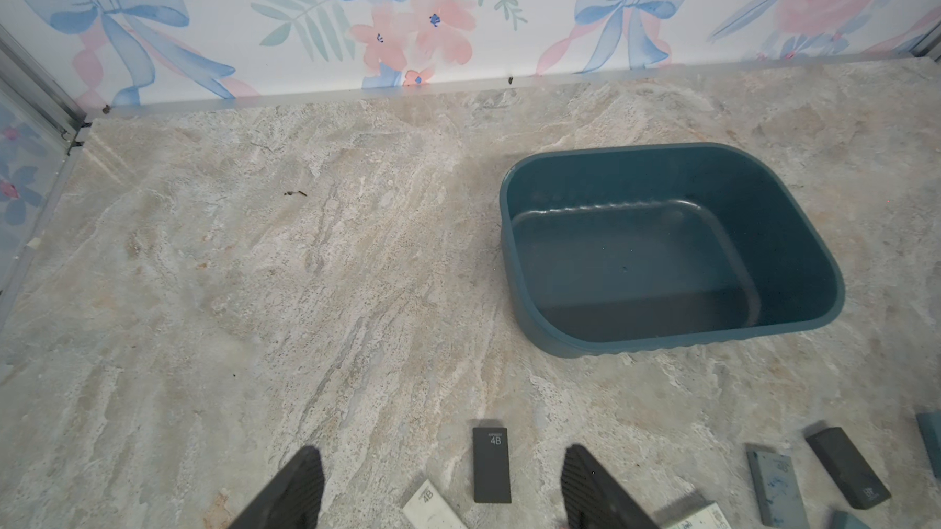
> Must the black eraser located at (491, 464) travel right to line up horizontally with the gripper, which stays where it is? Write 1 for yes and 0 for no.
0
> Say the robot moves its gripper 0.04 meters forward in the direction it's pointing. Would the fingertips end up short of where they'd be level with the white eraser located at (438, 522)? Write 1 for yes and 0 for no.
1
